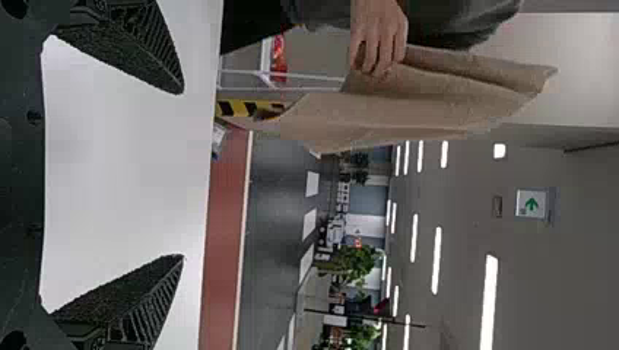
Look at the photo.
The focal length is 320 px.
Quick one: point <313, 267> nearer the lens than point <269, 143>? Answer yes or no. No.
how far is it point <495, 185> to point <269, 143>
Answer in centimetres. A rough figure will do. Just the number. 278
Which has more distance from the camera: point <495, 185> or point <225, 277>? point <495, 185>
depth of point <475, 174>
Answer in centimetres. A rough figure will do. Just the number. 453
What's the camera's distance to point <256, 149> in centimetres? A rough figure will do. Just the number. 332
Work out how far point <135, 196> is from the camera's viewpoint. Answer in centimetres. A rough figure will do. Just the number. 33
